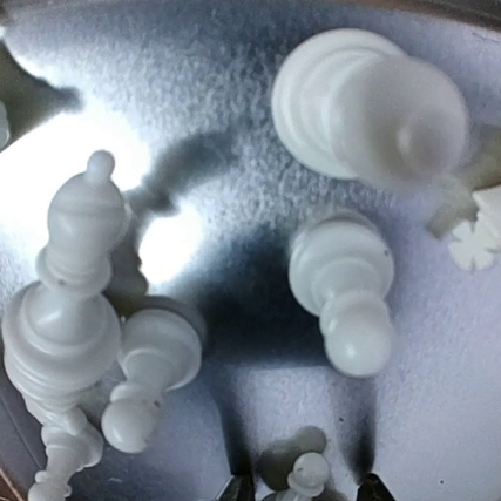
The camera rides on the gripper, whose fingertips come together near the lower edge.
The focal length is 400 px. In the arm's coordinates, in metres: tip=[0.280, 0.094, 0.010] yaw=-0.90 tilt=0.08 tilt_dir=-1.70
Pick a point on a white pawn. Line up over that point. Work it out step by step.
White pawn: at (342, 269)
Spot straight below the gripper: (305, 492)
Offset right in the picture ≈ 0.005 m
Offset up in the picture ≈ 0.067 m
Picture right, in the arm's axes = (cos(yaw), sin(yaw)) = (cos(-0.90), sin(-0.90)) = (0.622, -0.783)
Picture up, in the arm's axes = (-sin(yaw), cos(yaw)) = (0.783, 0.622)
Move = offset right × picture right + offset up × picture up = 0.005 × (0.622, -0.783) + 0.067 × (0.783, 0.622) = (0.056, 0.038) m
New position = tip + move = (0.280, 0.094) + (0.056, 0.038) = (0.336, 0.132) m
Distance to move = √(0.056² + 0.038²) = 0.068 m
Lined up before moving (within 0.02 m)? 0.068 ≥ 0.02, so no
